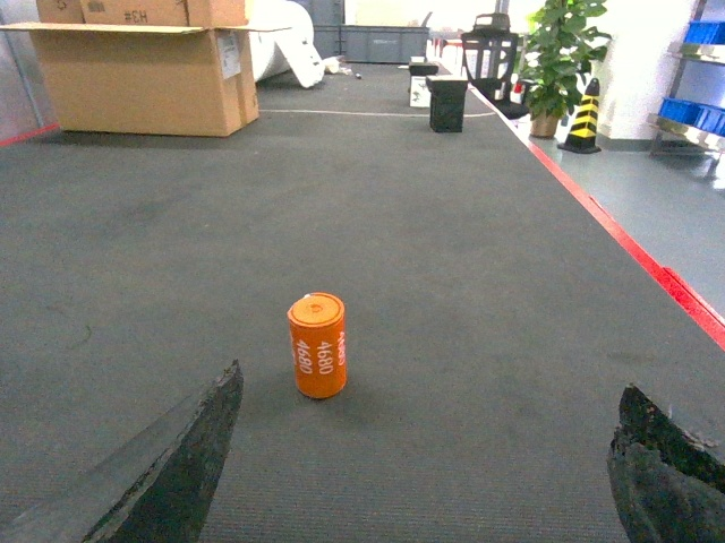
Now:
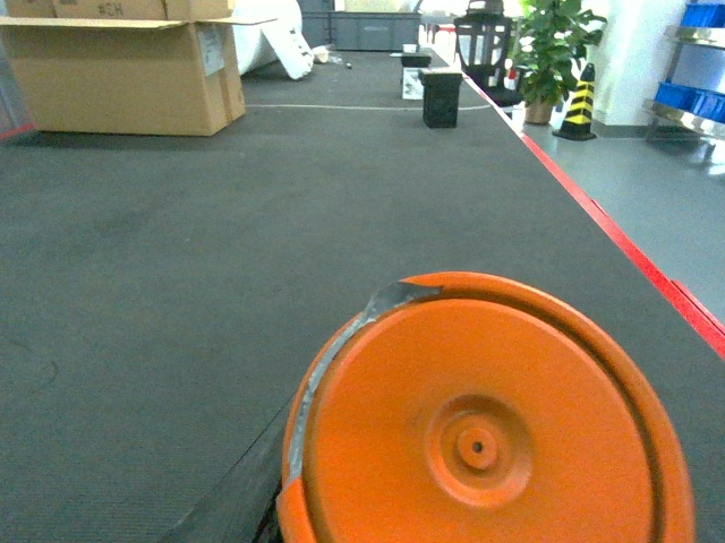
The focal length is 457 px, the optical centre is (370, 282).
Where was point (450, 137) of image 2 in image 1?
[455, 141]
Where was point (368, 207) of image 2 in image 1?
[377, 200]
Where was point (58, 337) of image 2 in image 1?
[90, 305]
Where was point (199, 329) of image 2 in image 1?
[220, 300]
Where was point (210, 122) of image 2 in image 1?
[226, 124]
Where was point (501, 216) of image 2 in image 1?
[503, 210]
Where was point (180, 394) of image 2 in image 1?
[204, 352]
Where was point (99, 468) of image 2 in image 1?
[132, 411]
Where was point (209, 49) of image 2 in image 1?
[227, 54]
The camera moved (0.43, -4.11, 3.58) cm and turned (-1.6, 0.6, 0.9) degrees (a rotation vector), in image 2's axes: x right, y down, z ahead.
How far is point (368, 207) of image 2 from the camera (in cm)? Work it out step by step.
Same point in image 1: (377, 200)
Lens distortion: small
Corrected for the turn = (377, 200) rotated by (1.6, -0.6, -0.9) degrees = (371, 187)
Shift in y = 187 - 207 = -20 px
Pixels from centre = 187 - 282 = -95 px
Depth = (focal length · move down - pixels from centre · move ahead) / shift = (457 · (-4.11) - (-95) · 3.58) / (-20) = (-1878.27 - (-340.1)) / (-20) = -1538.17 / (-20) = 76.9 cm
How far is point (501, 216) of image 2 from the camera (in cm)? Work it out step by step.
Same point in image 1: (503, 210)
Lens distortion: small
Corrected for the turn = (503, 210) rotated by (1.6, -0.6, -0.9) degrees = (497, 195)
Shift in y = 195 - 216 = -21 px
Pixels from centre = 195 - 282 = -87 px
Depth = (focal length · move down - pixels from centre · move ahead) / shift = (457 · (-4.11) - (-87) · 3.58) / (-21) = (-1878.27 - (-311.46)) / (-21) = -1566.81 / (-21) = 74.6 cm
